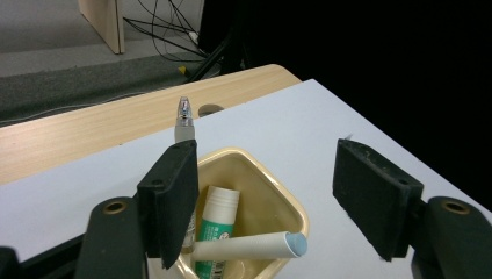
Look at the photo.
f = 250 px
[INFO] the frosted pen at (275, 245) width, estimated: 12 millimetres
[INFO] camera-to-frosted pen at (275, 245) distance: 125 millimetres
